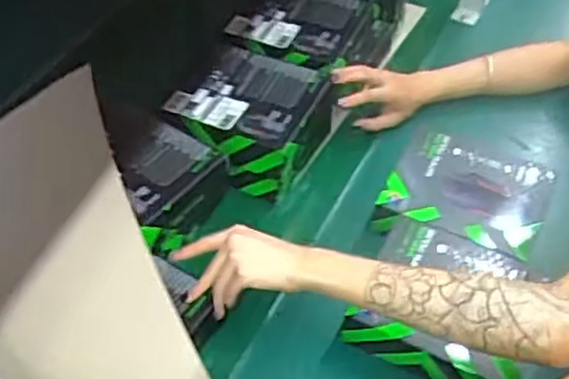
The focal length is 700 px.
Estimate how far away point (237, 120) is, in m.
0.883
